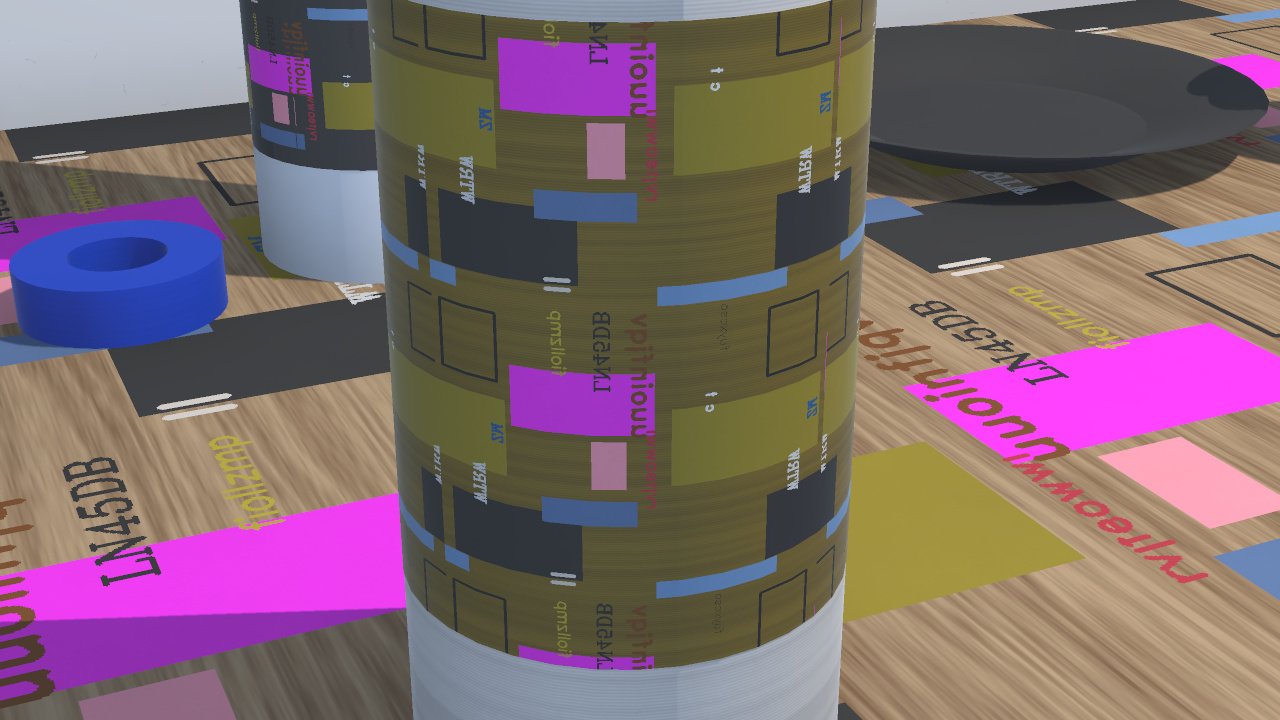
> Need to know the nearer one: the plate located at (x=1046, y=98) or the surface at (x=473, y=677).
the surface at (x=473, y=677)
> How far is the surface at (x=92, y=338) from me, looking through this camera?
53.6 cm
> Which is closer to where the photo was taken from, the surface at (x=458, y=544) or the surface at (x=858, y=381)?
the surface at (x=458, y=544)
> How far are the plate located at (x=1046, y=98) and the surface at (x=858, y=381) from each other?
32.4 cm
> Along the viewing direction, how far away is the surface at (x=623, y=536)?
29.5 cm
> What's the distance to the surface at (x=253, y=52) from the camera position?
57.5 cm
